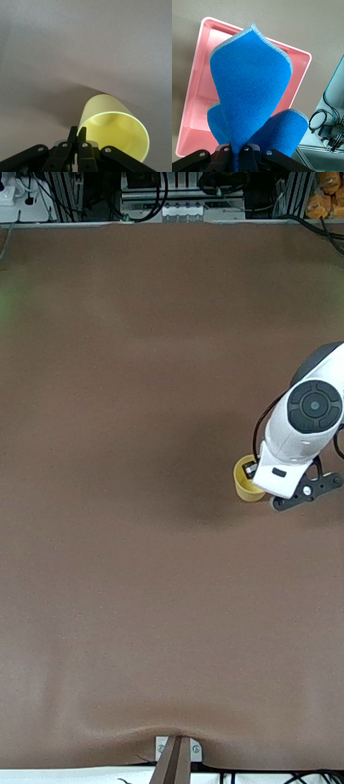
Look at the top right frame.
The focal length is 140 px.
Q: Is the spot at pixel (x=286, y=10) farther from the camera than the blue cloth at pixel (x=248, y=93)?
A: Yes
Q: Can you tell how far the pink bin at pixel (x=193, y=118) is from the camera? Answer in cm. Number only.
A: 40.0
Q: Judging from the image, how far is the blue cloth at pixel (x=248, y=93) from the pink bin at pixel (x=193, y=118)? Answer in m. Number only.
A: 0.340
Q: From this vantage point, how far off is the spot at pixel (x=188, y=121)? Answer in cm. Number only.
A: 37.5
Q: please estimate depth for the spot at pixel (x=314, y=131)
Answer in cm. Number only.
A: 148.8
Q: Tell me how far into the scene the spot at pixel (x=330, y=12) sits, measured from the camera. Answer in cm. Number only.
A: 40.0
